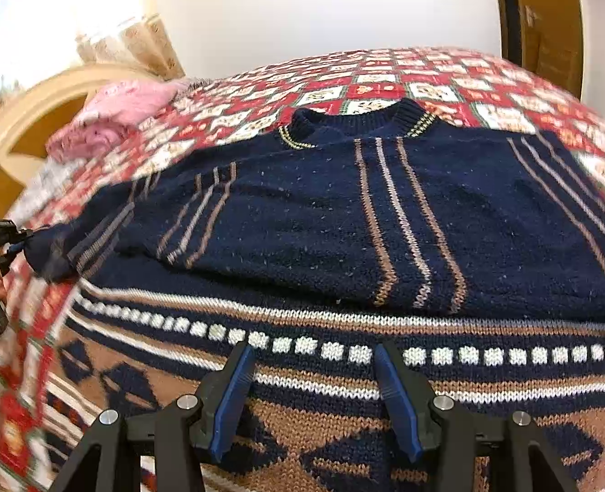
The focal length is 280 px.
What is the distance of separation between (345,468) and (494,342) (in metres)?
0.084

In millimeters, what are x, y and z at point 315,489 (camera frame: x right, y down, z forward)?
(4, 94, 79)

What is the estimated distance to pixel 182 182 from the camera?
0.251 m

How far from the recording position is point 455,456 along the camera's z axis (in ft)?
0.150

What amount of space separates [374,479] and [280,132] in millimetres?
299

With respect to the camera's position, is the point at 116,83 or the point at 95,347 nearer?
the point at 95,347

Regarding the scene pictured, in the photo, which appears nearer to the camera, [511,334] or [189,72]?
[511,334]

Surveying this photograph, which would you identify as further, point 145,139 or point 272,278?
point 145,139

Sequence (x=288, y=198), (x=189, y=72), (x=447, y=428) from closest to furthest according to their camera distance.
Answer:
1. (x=447, y=428)
2. (x=288, y=198)
3. (x=189, y=72)

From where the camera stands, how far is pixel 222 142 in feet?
1.309

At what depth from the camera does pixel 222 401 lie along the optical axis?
76 millimetres

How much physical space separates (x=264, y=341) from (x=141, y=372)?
83 millimetres

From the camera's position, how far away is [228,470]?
9.0cm

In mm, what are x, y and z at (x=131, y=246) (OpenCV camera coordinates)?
(-151, -3, 214)

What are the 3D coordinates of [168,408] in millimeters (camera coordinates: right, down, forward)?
(-42, 48, 68)

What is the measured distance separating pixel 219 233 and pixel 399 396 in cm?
15.2

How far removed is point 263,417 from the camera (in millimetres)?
104

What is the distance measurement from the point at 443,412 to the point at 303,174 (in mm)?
187

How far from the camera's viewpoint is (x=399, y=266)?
5.14 inches

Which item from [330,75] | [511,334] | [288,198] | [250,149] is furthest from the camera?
[330,75]

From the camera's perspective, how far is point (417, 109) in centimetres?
23.5

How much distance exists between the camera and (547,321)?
0.305 feet

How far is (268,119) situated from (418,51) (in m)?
0.858
